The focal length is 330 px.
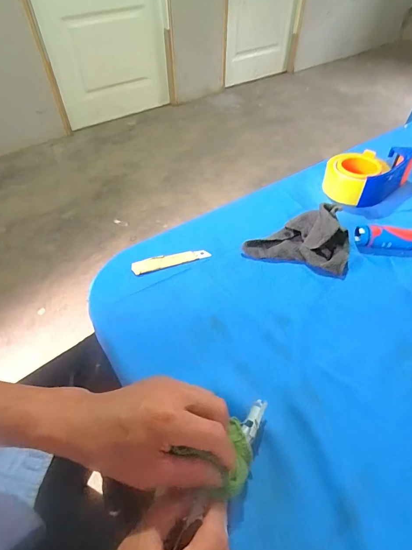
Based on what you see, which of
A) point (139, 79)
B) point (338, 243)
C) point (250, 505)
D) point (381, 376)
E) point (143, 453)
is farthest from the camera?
point (139, 79)

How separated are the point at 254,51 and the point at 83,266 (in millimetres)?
2102

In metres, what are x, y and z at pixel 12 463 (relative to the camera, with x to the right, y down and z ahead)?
(-0.241, 0.235, 0.413)

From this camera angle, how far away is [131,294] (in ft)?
1.50

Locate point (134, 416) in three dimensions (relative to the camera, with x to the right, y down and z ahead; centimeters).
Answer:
(-5.7, 11.1, 26.1)

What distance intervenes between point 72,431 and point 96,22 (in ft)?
7.73

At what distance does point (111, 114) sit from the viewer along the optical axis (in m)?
2.40

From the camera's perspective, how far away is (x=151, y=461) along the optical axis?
0.27m

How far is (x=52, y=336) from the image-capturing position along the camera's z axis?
1.17 meters

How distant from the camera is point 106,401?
0.926ft

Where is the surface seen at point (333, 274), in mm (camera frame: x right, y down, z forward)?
(180, 0, 468)

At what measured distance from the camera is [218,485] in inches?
10.93

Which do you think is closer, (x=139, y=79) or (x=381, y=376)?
(x=381, y=376)

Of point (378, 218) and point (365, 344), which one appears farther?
point (378, 218)

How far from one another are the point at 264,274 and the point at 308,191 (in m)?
0.22

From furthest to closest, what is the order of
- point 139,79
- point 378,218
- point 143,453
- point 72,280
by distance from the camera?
point 139,79, point 72,280, point 378,218, point 143,453

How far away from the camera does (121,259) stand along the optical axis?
19.36 inches

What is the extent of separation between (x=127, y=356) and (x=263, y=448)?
0.602 feet

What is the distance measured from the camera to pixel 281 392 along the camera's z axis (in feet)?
1.19

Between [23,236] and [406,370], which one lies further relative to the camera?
[23,236]

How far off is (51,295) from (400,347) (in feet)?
3.80

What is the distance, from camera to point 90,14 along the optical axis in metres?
1.90

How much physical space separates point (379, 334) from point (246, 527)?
0.26 m
